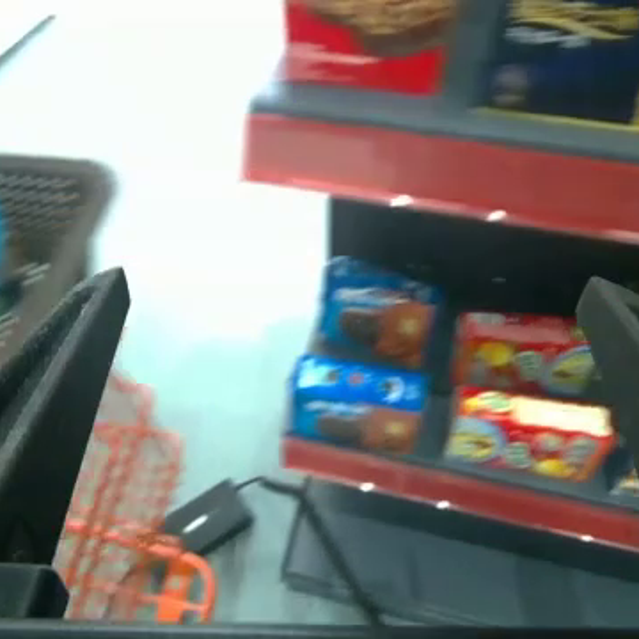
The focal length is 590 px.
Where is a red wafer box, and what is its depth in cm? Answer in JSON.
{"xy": [364, 43], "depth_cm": 32.6}
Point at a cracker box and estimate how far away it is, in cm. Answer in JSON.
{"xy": [526, 433], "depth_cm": 57.5}
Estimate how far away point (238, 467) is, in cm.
108.4
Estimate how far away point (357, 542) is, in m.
0.91
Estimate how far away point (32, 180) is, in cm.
38.6
